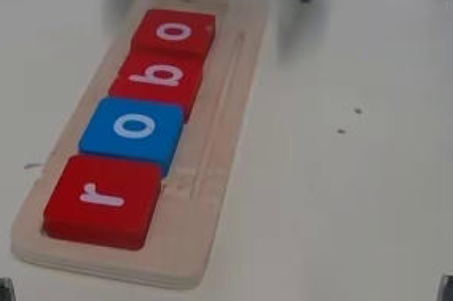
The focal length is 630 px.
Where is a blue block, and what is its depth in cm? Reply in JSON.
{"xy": [125, 128], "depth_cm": 22.5}
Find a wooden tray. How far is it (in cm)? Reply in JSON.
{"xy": [171, 261], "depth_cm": 19.2}
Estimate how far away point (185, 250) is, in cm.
19.5
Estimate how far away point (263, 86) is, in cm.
26.3
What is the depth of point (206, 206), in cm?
20.9
